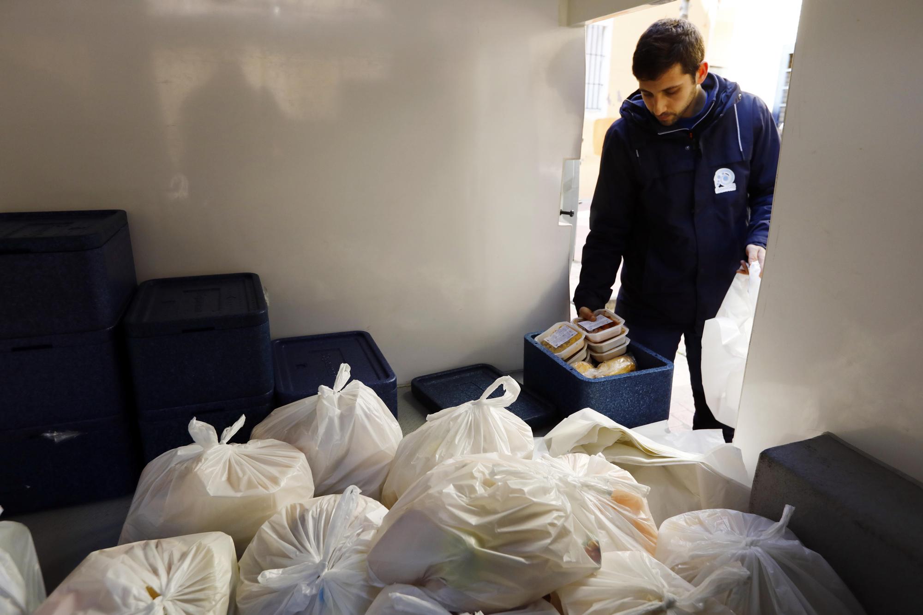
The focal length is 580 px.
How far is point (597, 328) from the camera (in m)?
1.747
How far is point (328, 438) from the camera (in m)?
1.236
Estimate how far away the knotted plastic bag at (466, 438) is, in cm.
117.1
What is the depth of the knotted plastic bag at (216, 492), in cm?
101.1
